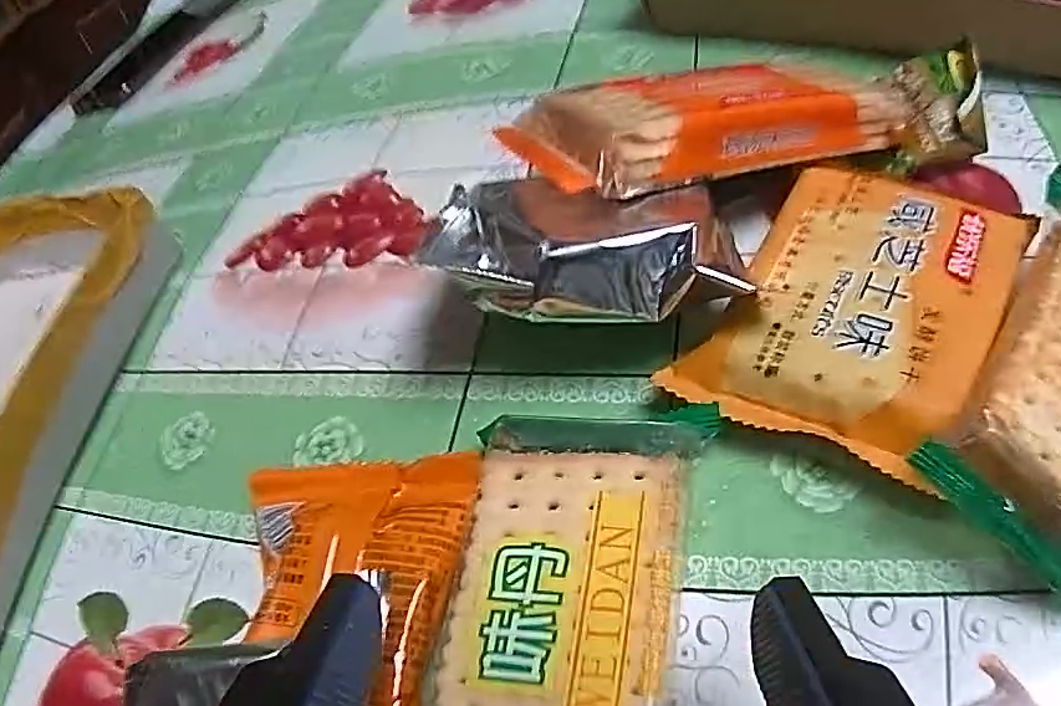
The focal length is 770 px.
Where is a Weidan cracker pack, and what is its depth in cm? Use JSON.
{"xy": [560, 637], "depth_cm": 14.4}
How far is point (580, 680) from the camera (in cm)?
13.8
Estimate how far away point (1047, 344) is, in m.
0.146
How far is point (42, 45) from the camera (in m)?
1.081
